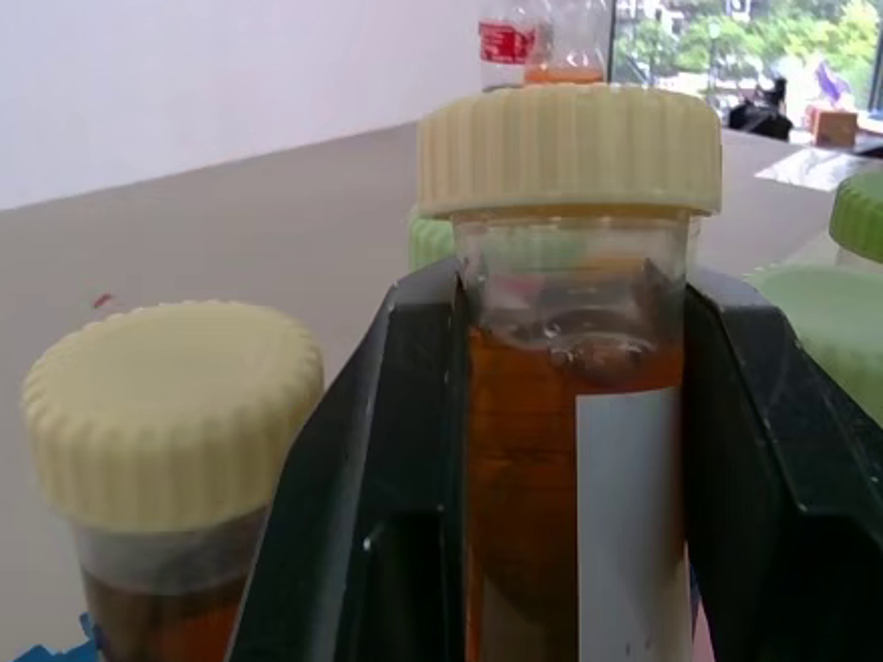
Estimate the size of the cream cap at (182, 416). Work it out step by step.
Real size ≈ 3.3 cm
Edge pixels: (31, 440), (320, 396)
Size in the image = sqrt((320 - 31)^2 + (440 - 396)^2) = 292 px
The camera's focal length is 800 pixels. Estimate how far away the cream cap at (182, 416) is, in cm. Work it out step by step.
Depth = focal length * real size / size in the image = 800 * 3.3 / 292 = 9.0 cm
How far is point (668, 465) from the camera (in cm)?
8.2
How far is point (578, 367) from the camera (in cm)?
8.0
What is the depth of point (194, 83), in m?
0.62
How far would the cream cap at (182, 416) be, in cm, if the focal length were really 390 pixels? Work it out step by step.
Depth = focal length * real size / size in the image = 390 * 3.3 / 292 = 4.4 cm
